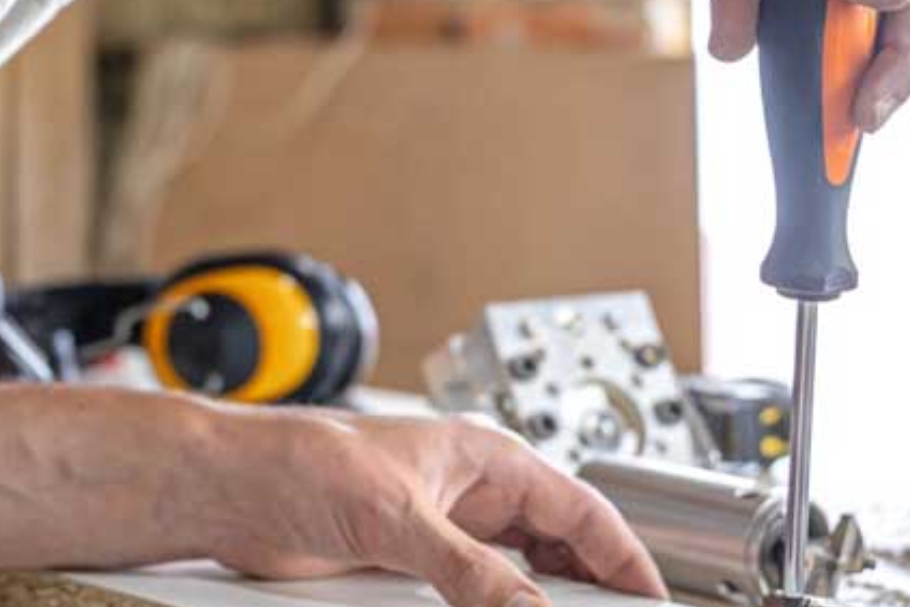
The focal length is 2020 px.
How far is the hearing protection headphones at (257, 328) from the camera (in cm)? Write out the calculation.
Opposite edges: (135, 323), (379, 329)
Actual span ≈ 18.0 cm
Apparent span = √((379 - 135)² + (329 - 323)²) = 244 px
Depth = focal length · actual span / apparent span = 2020 · 18.0 / 244 = 149.0 cm
